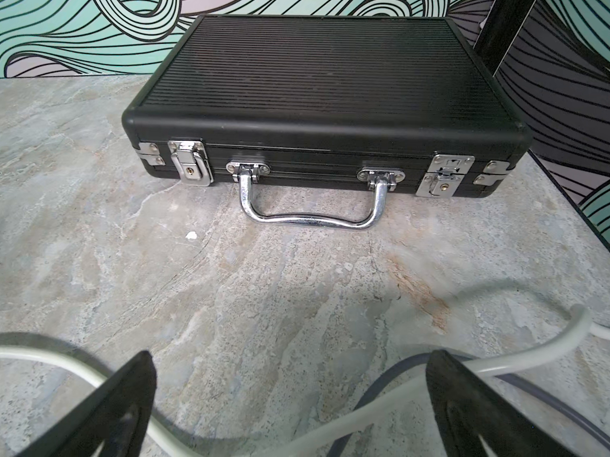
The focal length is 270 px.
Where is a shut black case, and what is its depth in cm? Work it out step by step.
Position in the image: (322, 110)
Edges: (121, 120), (525, 124)
Apparent size = √((525 - 121)² + (124 - 120)²) = 404 px
Actual size ≈ 30.0 cm
Depth = focal length · actual size / apparent size = 270 · 30.0 / 404 = 20.0 cm
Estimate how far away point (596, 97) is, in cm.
25.7
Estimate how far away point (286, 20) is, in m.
0.321
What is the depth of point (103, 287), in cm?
19.1
